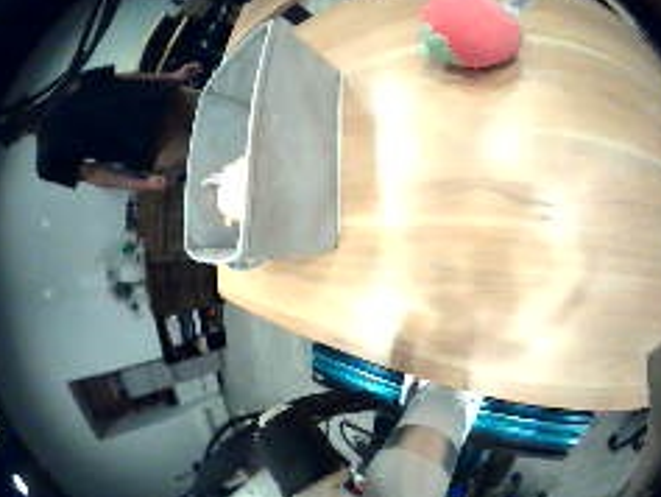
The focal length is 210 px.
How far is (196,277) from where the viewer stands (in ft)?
6.75

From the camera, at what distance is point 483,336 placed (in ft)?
0.64

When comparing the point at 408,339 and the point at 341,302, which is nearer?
the point at 408,339

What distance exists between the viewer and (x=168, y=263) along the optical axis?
180.7 cm

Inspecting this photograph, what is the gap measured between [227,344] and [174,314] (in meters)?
0.85

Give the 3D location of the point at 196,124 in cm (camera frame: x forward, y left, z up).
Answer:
(32.5, 25.4, 24.0)

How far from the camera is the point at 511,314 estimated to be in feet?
0.57

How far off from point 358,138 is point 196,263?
7.635 ft

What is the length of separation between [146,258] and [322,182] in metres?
2.23

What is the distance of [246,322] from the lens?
1995 mm

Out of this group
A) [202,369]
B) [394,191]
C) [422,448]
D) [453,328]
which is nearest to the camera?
[422,448]

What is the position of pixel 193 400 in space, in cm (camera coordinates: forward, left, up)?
(220.9, 200.9, -214.0)

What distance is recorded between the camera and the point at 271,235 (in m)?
0.22

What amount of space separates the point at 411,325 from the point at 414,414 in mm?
120

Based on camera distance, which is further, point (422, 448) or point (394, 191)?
point (394, 191)

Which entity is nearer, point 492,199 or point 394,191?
point 492,199

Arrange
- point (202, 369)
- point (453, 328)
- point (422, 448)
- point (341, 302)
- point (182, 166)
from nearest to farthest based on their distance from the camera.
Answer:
point (422, 448)
point (453, 328)
point (341, 302)
point (182, 166)
point (202, 369)

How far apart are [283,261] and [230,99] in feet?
1.20

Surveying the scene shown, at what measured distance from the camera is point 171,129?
646mm

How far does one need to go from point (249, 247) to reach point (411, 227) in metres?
0.19

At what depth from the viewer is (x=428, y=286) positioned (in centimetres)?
23.9

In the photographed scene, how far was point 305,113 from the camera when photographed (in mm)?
250

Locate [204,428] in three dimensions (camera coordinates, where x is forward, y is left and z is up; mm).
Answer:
(2218, 1997, -2731)
